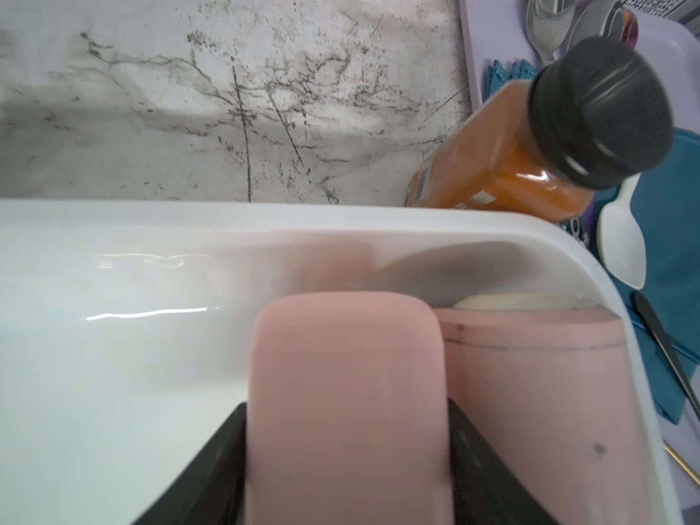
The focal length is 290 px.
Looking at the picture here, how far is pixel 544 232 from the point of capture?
0.112 metres

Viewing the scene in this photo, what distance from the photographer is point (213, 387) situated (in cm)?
13.9

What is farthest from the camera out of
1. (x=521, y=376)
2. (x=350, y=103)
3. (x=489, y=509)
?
(x=350, y=103)

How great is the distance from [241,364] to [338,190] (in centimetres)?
10.3

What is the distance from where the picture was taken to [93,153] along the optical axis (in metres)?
0.143

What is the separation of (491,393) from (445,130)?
6.74 inches

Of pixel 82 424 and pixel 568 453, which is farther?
pixel 82 424

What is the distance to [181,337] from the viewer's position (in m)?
0.138

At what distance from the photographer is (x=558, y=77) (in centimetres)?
8.7

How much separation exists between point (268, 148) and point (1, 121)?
0.123 m

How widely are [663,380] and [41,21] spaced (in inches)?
16.70

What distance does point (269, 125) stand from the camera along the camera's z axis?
17.0 cm

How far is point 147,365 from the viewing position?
0.133 meters

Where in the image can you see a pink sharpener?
(343, 354)

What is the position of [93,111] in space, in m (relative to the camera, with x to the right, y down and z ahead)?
(-0.131, -0.072, 0.146)

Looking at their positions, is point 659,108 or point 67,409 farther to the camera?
point 67,409

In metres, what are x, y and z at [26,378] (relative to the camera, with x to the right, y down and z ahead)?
(-0.135, 0.045, 0.120)

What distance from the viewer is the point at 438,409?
3.16 inches
